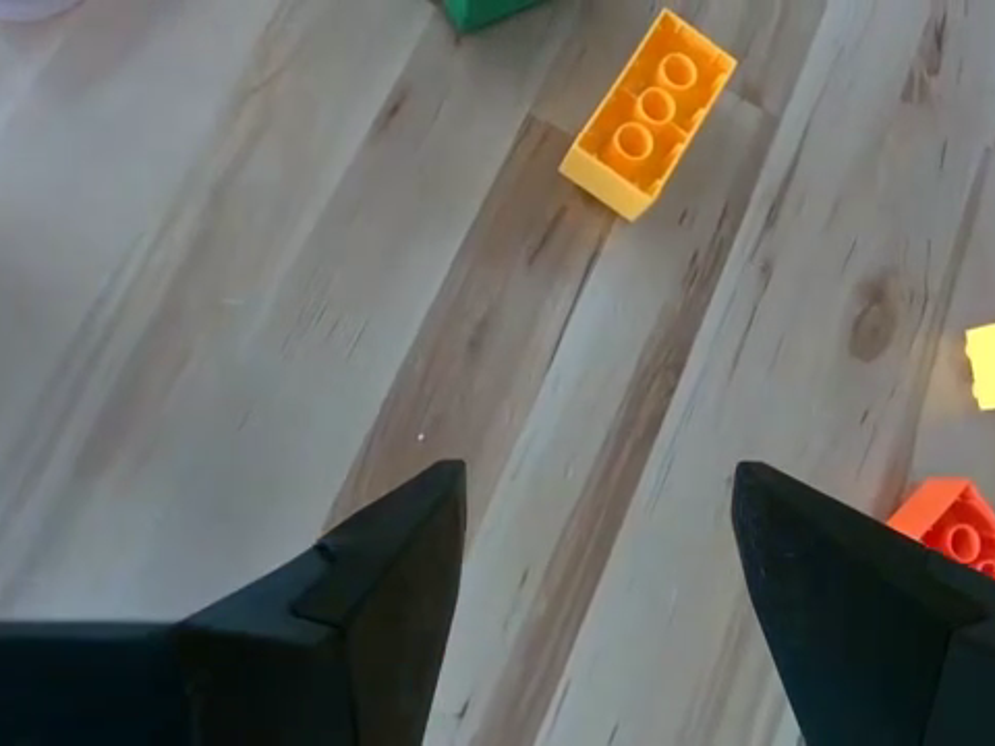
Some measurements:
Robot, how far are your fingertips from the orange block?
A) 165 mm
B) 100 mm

A)

